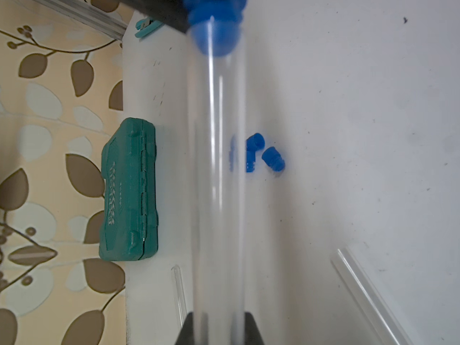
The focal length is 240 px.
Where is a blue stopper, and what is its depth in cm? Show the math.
Location: (272, 158)
Opposite edges: (265, 150), (282, 170)
Apparent size = √((282 − 265)² + (170 − 150)²) = 26 px
True size ≈ 2.4 cm
Distance from the camera = focal length × true size ÷ apparent size = 240 × 2.4 ÷ 26 = 22.2 cm
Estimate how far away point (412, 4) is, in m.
0.161
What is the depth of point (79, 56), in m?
0.639
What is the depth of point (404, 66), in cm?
16.1
